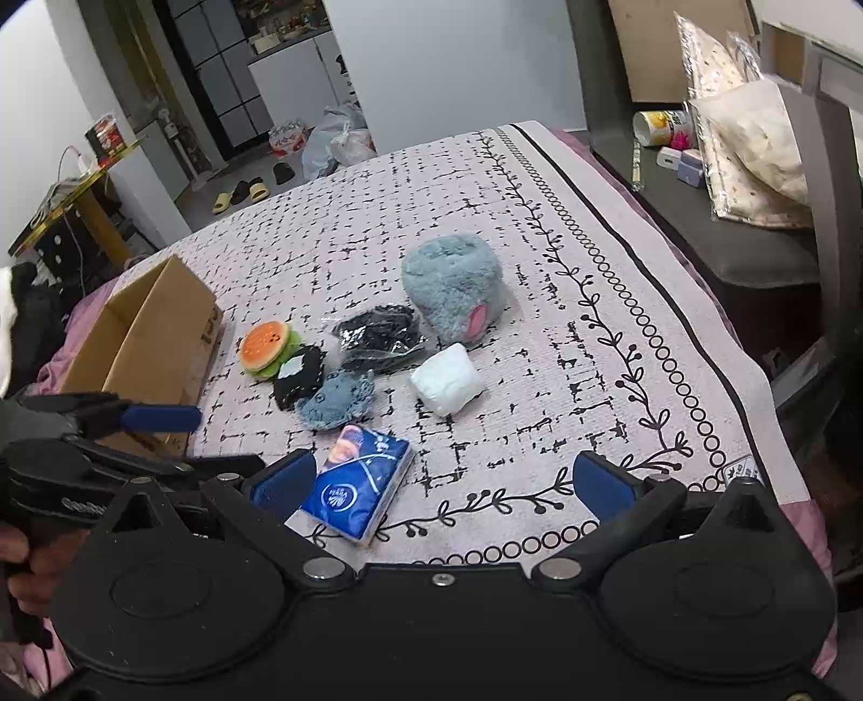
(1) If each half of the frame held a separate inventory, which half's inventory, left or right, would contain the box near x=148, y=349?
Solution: left
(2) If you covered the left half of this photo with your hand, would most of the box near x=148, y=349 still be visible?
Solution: no
